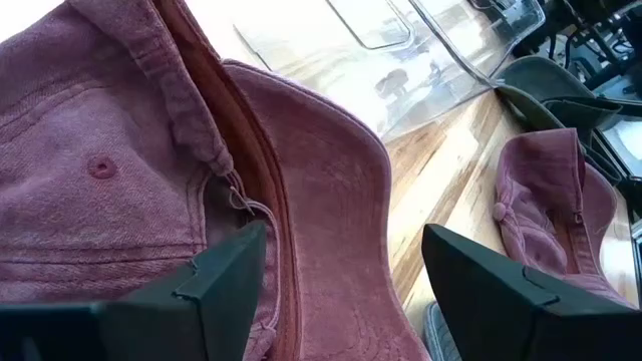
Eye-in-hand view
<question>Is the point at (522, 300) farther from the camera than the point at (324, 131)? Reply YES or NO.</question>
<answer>NO.</answer>
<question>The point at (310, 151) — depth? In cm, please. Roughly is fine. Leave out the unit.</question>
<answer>18</answer>
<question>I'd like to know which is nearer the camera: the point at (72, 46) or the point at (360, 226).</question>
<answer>point at (72, 46)</answer>
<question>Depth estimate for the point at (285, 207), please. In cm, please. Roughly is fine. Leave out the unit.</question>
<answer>18</answer>
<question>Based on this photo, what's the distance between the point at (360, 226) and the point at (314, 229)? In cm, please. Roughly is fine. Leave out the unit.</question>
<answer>3</answer>
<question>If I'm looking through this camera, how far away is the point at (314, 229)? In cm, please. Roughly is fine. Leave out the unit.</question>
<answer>19</answer>
